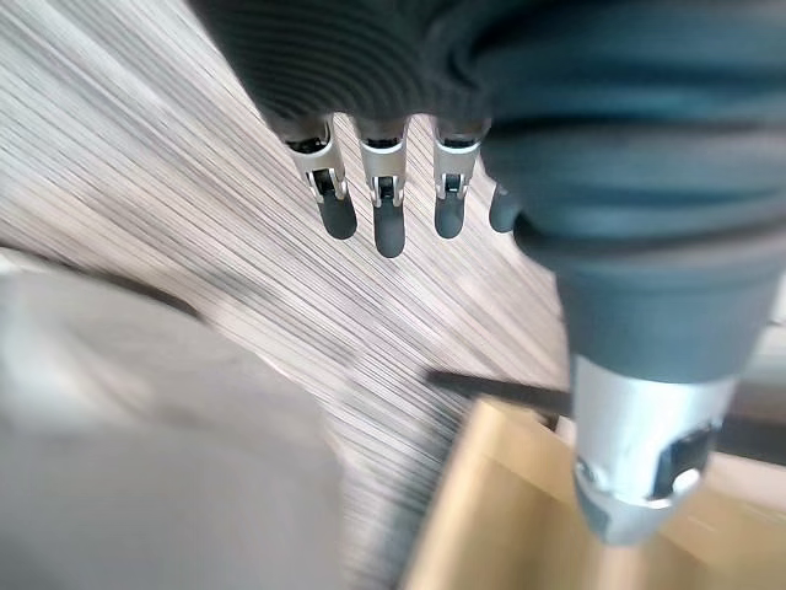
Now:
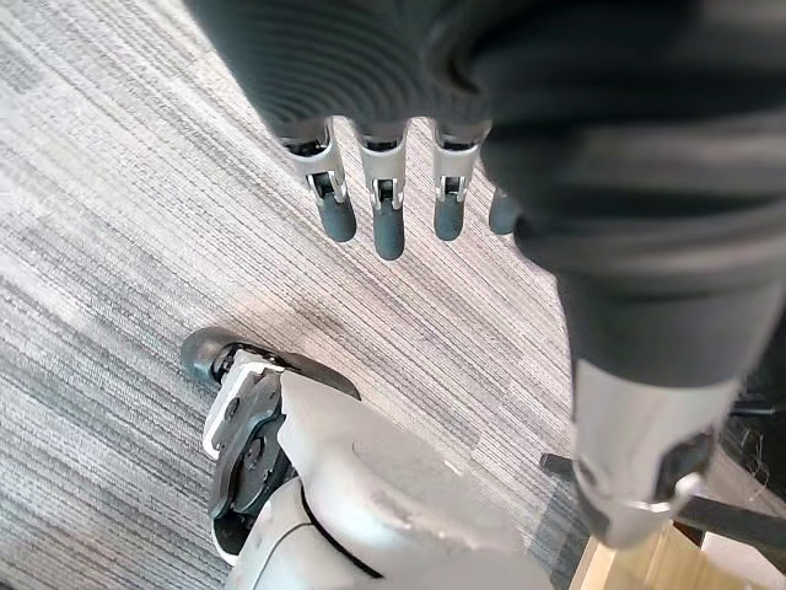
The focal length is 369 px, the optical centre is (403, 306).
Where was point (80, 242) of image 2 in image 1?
out of view
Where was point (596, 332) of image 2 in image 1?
on the gripper
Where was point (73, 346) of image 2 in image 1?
out of view
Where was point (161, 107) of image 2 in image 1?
out of view
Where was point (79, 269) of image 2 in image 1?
out of view
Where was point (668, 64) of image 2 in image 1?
on the gripper
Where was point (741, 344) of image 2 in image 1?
on the gripper
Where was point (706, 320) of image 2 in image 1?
on the gripper
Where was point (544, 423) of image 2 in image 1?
[422, 337]
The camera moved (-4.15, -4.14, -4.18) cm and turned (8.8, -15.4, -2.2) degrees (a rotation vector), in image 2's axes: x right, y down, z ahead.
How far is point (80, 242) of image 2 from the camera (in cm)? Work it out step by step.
In image 1: out of view, so can't triangulate
Depth ≈ 37.3 cm
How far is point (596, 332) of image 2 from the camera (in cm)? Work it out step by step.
In image 1: it moves with the camera, so can't triangulate
Depth ≈ 6.2 cm
